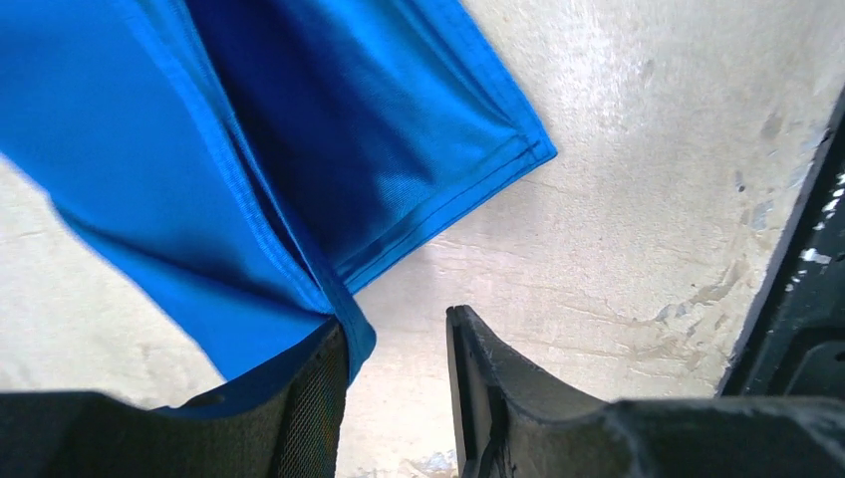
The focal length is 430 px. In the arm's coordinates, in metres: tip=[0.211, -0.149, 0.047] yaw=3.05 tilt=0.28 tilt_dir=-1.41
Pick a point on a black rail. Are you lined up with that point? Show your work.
Black rail: pixel (807, 248)
Going straight down, the gripper lands at: (416, 256)
Error right in the picture ≈ 0.156 m
Error up in the picture ≈ 0.010 m
Picture right, in the arm's axes = (cos(yaw), sin(yaw)) = (cos(3.05), sin(3.05)) = (-0.996, 0.091)
Picture up, in the arm's axes = (-sin(yaw), cos(yaw)) = (-0.091, -0.996)
Move = error right × picture right + error up × picture up = 0.156 × (-0.996, 0.091) + 0.010 × (-0.091, -0.996) = (-0.156, 0.004) m
Goal = tip + move = (0.211, -0.149) + (-0.156, 0.004) = (0.055, -0.145) m
Distance to move = √((-0.156)² + 0.004²) = 0.156 m
Lined up (within 0.02 m)? 0.156 ≥ 0.02, so no
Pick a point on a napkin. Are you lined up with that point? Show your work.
Napkin: pixel (249, 149)
Going straight down, the gripper lands at: (416, 256)
Error right in the picture ≈ -0.056 m
Error up in the picture ≈ 0.049 m
Picture right, in the arm's axes = (cos(yaw), sin(yaw)) = (cos(3.05), sin(3.05)) = (-0.996, 0.091)
Picture up, in the arm's axes = (-sin(yaw), cos(yaw)) = (-0.091, -0.996)
Move = error right × picture right + error up × picture up = -0.056 × (-0.996, 0.091) + 0.049 × (-0.091, -0.996) = (0.051, -0.054) m
Goal = tip + move = (0.211, -0.149) + (0.051, -0.054) = (0.262, -0.203) m
Distance to move = √(0.051² + (-0.054)²) = 0.074 m
Lined up (within 0.02 m)? 0.074 ≥ 0.02, so no
